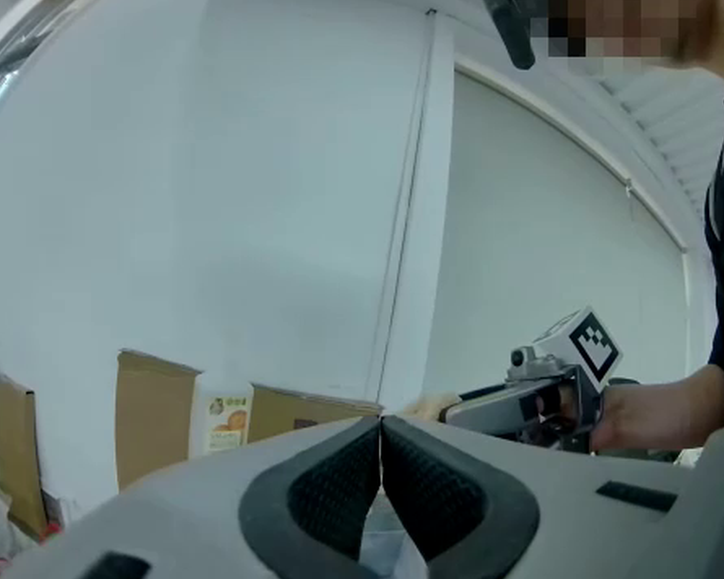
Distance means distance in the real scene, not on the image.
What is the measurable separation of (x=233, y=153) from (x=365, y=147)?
364 millimetres

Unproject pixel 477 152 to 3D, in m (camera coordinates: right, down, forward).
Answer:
(0.534, -0.653, 0.998)

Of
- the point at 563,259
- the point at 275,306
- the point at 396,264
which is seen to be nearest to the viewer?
the point at 275,306

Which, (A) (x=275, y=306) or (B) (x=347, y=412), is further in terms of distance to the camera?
(A) (x=275, y=306)

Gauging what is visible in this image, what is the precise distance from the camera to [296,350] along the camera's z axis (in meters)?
0.522

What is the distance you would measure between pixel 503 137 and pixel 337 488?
5.039 ft

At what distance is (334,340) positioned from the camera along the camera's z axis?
0.542 metres

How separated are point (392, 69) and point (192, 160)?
0.769 metres

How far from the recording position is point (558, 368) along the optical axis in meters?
0.170

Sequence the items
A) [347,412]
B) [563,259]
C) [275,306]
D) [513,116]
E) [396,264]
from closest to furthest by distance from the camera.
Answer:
[347,412]
[275,306]
[396,264]
[563,259]
[513,116]

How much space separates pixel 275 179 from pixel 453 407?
2.070ft

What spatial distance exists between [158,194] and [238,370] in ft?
1.618

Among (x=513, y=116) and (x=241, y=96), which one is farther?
(x=513, y=116)

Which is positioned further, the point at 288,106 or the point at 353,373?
the point at 288,106

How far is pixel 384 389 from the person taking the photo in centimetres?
52.4

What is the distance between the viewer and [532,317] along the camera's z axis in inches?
35.39

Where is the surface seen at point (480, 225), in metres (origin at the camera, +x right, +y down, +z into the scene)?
(0.480, -0.265, 0.916)

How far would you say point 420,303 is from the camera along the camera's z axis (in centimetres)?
57.1

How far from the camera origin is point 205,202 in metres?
0.539

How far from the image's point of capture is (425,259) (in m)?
0.596

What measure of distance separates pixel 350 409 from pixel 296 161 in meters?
0.622

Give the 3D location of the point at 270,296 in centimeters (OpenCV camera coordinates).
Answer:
(-20.4, 1.6, 53.3)

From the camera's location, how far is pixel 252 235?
0.550 meters
